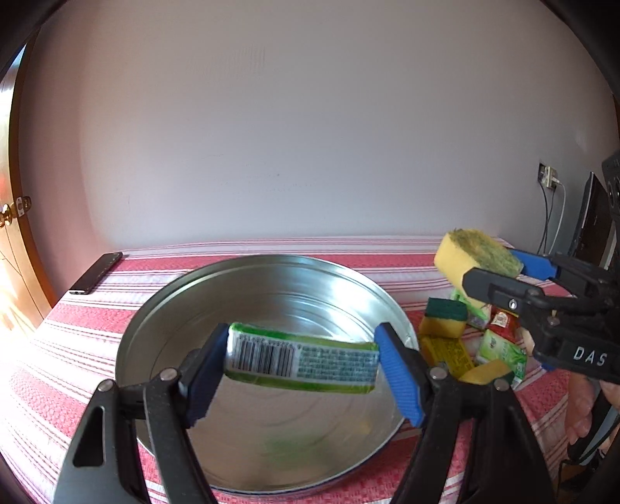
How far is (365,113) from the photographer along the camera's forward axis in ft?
1.28

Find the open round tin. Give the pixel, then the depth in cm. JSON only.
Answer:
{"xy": [163, 310], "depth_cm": 22.3}

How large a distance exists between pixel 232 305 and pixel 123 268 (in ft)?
0.99

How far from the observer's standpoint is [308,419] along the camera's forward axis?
0.17 m

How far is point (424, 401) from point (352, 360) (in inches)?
1.59

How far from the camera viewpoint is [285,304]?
294mm

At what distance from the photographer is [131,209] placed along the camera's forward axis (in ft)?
1.43

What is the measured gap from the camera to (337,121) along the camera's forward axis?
398 mm

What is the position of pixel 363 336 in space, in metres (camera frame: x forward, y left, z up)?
(0.239, -0.065, -0.076)

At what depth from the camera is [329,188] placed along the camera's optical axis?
46.7 cm

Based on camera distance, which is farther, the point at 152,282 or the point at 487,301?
the point at 152,282

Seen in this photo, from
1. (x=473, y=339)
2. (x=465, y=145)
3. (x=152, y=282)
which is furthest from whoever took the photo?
(x=465, y=145)

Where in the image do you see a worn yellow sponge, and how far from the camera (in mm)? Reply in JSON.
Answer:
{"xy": [479, 252], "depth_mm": 123}

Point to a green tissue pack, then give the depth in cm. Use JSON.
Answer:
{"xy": [302, 363], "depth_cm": 9.4}

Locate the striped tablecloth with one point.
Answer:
[78,333]

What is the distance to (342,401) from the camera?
186mm

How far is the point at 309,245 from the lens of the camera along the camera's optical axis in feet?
1.54

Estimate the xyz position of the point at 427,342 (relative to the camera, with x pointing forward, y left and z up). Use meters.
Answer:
(0.224, -0.137, -0.084)

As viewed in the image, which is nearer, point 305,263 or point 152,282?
point 305,263

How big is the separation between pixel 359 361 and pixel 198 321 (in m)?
0.22

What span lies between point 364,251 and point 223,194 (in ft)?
1.00
